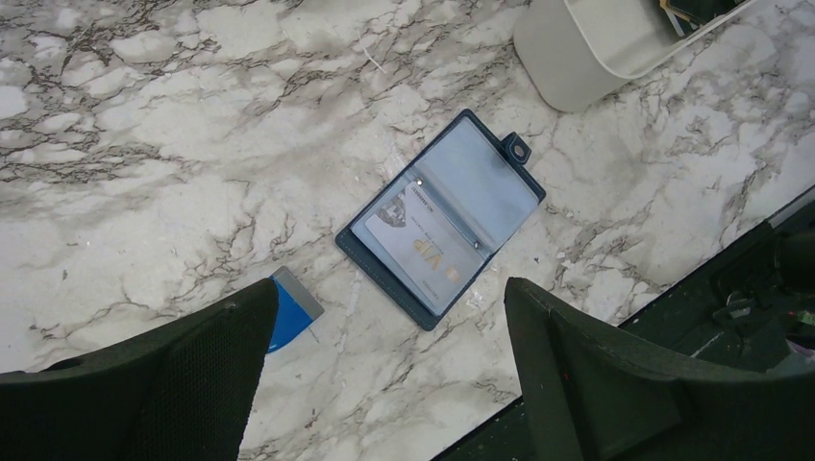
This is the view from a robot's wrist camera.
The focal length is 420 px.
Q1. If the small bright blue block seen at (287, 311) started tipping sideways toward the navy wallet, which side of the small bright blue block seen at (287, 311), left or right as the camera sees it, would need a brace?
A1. Right

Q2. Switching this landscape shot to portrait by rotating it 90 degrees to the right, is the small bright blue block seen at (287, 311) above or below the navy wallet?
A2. Above

